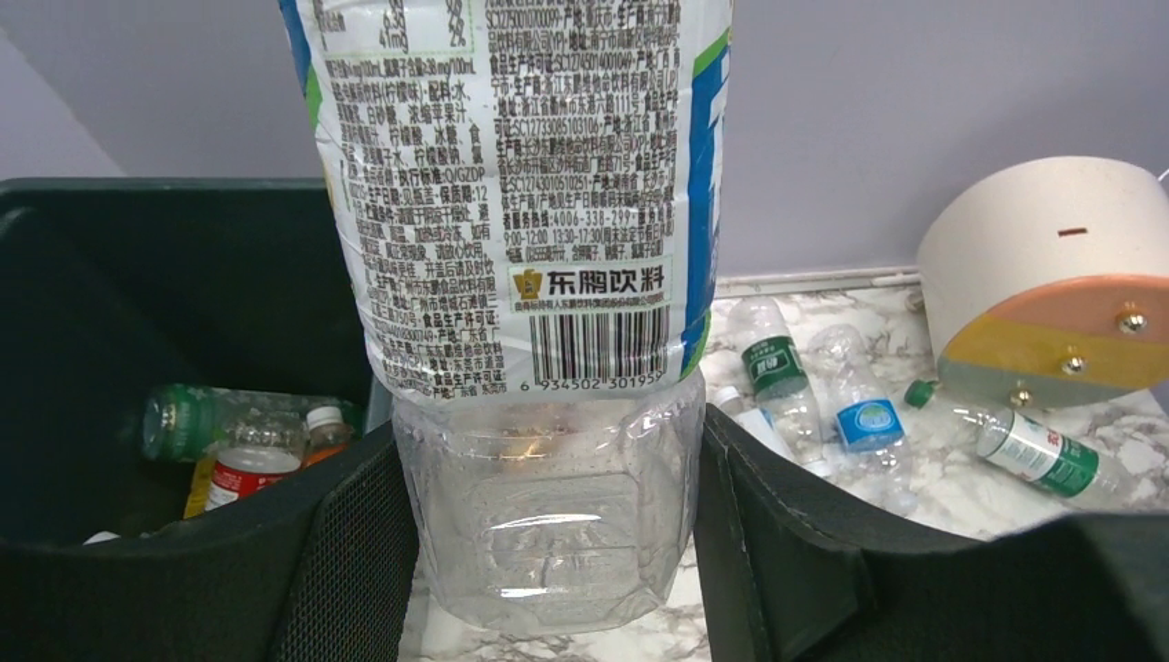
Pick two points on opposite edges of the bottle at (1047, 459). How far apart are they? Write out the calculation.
True size ~ 28.0 cm
Edges: (906, 391), (1128, 499)
Size in pixels = sqrt((1128 - 906)**2 + (499 - 391)**2) = 247 px
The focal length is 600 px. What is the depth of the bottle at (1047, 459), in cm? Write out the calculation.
Distance = focal length * true size / size in pixels = 600 * 28.0 / 247 = 68.0 cm
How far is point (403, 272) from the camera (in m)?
0.084
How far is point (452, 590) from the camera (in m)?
0.121
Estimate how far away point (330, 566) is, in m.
0.085
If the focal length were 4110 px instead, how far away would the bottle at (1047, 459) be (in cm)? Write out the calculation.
Distance = focal length * true size / size in pixels = 4110 * 28.0 / 247 = 465.9 cm
